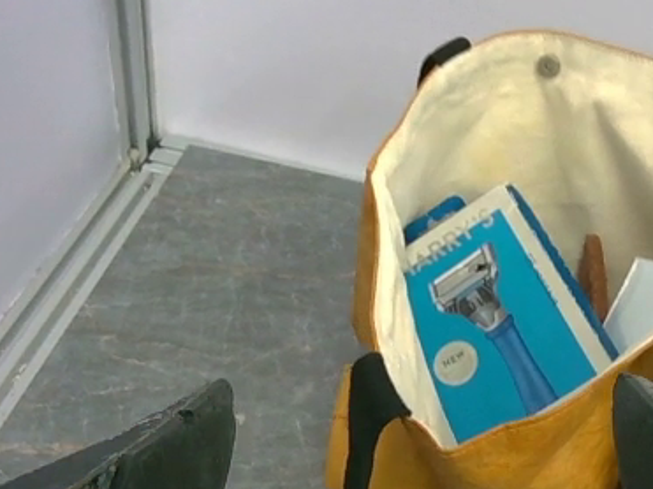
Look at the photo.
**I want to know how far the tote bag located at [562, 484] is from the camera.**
28.6 cm

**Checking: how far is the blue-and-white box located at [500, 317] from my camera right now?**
40.7 cm

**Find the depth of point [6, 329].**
58.8 cm

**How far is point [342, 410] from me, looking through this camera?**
49.8 cm

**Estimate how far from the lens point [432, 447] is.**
25.4 cm

